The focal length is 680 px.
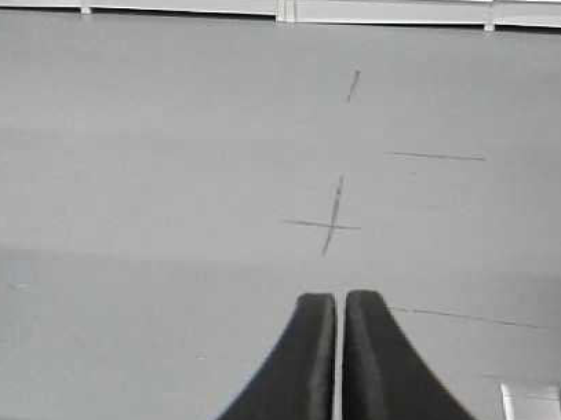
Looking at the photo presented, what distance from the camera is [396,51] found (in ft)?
9.12

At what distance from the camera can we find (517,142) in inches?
82.40

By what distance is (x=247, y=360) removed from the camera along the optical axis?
138.4 cm

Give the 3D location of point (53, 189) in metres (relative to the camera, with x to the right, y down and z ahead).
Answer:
(-0.653, -0.062, 2.039)

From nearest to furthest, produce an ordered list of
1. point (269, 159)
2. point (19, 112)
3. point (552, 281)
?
point (552, 281) < point (269, 159) < point (19, 112)

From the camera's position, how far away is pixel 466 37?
2.89 metres

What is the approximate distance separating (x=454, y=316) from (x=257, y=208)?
2.030 feet

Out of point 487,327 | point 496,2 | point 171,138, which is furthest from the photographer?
point 496,2

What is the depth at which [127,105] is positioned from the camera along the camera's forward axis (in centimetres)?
251.2

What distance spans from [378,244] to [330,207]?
0.671ft

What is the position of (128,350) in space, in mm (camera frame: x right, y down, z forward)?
(-310, 289, 1463)

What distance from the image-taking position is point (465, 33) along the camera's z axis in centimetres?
293.5

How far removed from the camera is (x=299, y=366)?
0.09 m

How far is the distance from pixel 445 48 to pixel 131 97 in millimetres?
1284

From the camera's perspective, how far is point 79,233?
183.9 centimetres

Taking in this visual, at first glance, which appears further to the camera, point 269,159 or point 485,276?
point 269,159

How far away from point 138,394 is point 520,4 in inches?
92.99

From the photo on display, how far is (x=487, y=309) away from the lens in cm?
147.0

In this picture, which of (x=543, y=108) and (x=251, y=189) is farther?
(x=543, y=108)

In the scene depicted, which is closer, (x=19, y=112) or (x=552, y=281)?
(x=552, y=281)

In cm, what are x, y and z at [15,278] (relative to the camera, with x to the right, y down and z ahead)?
(-62.0, 16.0, 168.9)

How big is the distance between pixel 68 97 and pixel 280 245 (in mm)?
1286

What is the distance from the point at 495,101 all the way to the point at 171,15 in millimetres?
1598
